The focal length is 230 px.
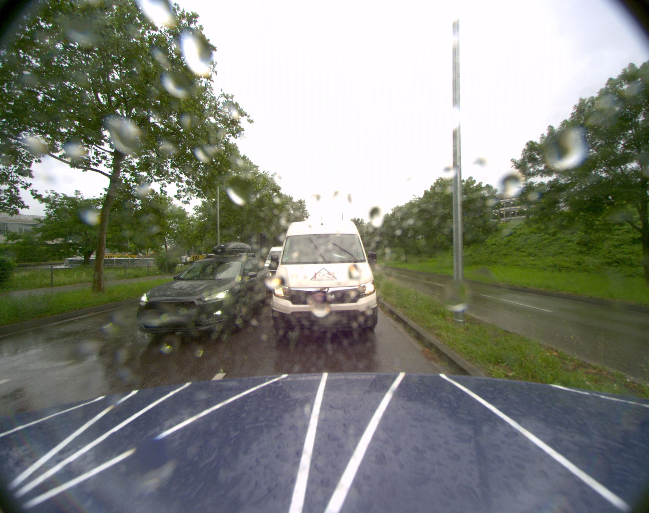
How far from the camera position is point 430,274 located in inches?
836

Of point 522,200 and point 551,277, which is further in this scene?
point 551,277

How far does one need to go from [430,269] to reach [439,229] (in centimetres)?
423

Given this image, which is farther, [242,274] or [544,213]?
[544,213]

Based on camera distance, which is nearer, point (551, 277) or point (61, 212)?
point (551, 277)

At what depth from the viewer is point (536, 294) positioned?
34.2 feet

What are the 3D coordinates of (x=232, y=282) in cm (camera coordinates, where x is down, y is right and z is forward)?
(61, -240, 591)

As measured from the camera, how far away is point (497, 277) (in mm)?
15087

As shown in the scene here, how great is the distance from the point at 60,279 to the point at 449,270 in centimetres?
3037

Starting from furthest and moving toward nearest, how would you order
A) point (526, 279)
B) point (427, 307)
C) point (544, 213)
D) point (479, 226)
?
point (479, 226) > point (526, 279) > point (544, 213) > point (427, 307)

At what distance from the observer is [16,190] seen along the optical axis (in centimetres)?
880

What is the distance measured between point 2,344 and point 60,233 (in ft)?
78.9

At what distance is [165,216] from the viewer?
12.8m

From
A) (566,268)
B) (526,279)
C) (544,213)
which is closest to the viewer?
(544,213)

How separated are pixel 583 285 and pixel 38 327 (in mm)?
20358

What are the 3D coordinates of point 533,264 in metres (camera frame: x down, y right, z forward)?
(0.46, 16.36, 17.91)

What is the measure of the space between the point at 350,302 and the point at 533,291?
11.7 meters

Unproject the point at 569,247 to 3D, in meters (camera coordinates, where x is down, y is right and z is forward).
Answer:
(-0.91, 19.73, 18.47)

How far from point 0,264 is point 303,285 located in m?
19.2

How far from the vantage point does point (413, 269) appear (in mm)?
26324

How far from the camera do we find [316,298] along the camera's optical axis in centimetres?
378

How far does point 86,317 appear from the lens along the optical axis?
23.0 feet

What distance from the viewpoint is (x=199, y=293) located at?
4.59m
